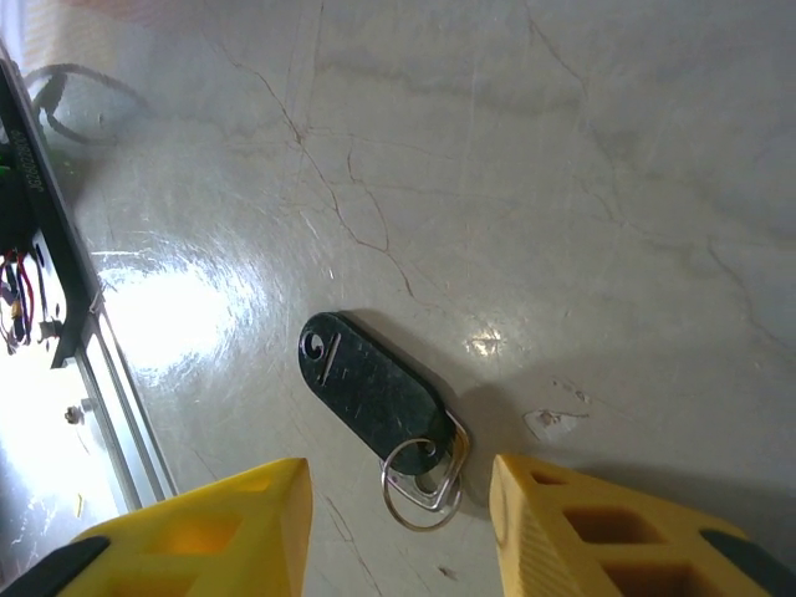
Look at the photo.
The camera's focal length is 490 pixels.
How far up or down in the gripper frame must the TCP shift to be aligned with the key seen at [368, 392] (mm)? No need to be exact. Answer in JSON. Count down as positive. -> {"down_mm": -5}
if the hand moves 10 mm straight ahead, does it still fall short of the key seen at [368, 392]
Answer in JSON. -> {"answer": true}
Compute the lateral displacement of the key seen at [368, 392] from the center of the fingertips. Report lengths in mm. No need to be exact. Answer in JSON. Use signs: + is right. -> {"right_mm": -7}
